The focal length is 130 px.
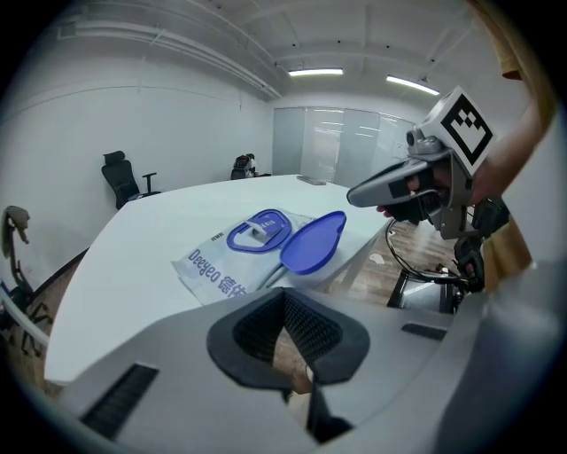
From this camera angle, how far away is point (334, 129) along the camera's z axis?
3258 mm

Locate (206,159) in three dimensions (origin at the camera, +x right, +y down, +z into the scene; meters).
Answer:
(-1.574, -1.379, 2.428)

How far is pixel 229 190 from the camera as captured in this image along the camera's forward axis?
0.464 meters

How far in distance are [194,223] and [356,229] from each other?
33.1 centimetres

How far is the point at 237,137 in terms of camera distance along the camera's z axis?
2987mm

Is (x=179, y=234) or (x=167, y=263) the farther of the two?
(x=179, y=234)

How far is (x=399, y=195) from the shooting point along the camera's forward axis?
11.8cm

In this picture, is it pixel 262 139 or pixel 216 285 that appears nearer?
pixel 216 285

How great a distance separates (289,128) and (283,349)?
4.901 metres

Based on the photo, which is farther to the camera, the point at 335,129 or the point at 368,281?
the point at 335,129

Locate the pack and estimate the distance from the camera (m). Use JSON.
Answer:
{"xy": [231, 258], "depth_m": 0.150}

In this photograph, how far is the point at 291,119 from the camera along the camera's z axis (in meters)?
3.558

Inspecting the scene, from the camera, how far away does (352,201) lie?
0.167m

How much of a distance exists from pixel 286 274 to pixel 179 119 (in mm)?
2942

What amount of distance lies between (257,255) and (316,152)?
4.384m

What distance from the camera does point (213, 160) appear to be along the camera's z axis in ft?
8.546

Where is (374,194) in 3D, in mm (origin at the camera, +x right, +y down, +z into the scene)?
(110, -36, 140)

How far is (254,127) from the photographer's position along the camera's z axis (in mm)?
3373

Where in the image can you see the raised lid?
(313, 243)
